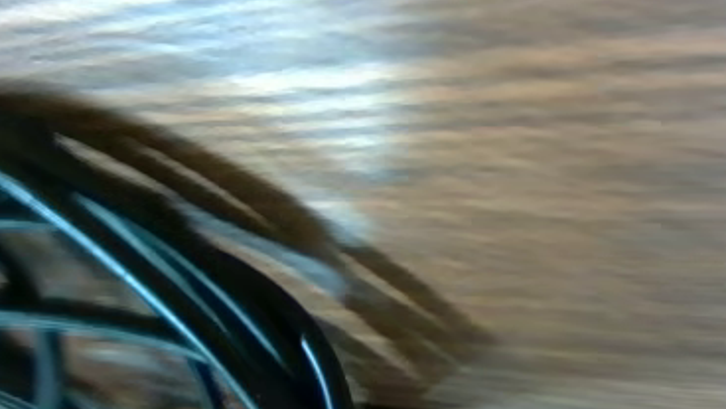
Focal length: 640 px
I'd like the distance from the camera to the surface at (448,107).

Close to 6.1 cm.

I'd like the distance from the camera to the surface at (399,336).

Close to 8.4 cm.

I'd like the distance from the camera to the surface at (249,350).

Close to 8.0 cm.

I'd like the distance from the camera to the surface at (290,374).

Close to 8.2 cm.

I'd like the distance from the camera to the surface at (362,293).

Close to 8.1 cm.

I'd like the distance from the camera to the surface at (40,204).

Close to 7.6 cm.

